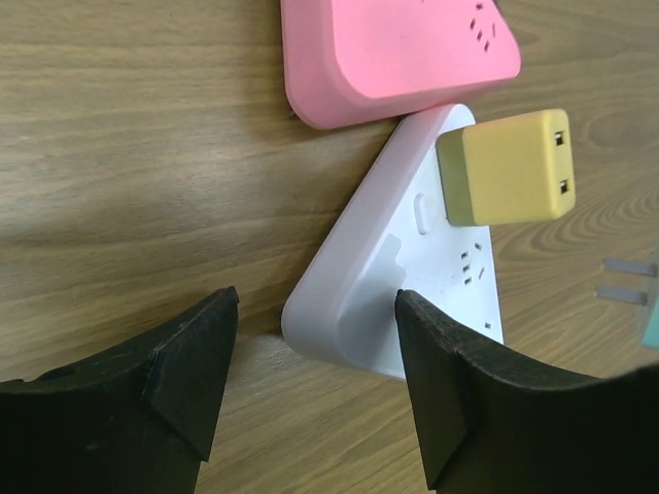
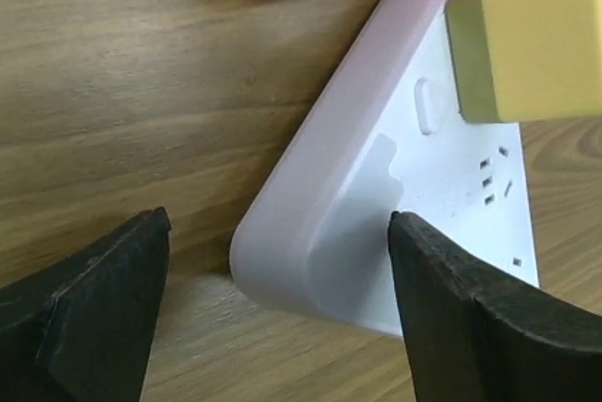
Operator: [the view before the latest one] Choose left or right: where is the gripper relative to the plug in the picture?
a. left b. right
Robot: a. left
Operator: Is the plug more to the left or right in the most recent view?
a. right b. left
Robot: a. right
